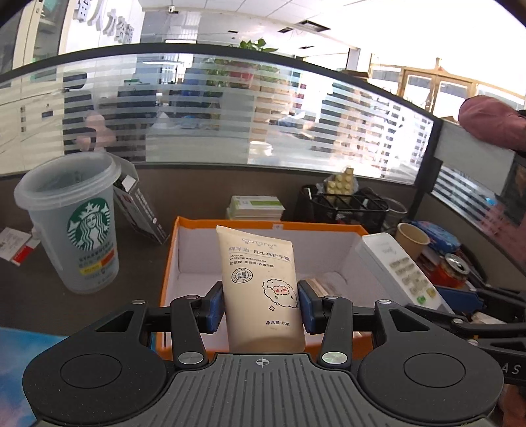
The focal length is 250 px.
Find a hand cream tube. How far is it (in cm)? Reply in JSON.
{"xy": [261, 289], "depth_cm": 12.9}
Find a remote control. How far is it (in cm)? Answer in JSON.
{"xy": [399, 269], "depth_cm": 17.8}
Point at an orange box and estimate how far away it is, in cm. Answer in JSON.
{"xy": [169, 263], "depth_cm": 24.9}
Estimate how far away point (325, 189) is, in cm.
51.5
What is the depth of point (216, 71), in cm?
35.2
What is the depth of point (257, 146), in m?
0.453
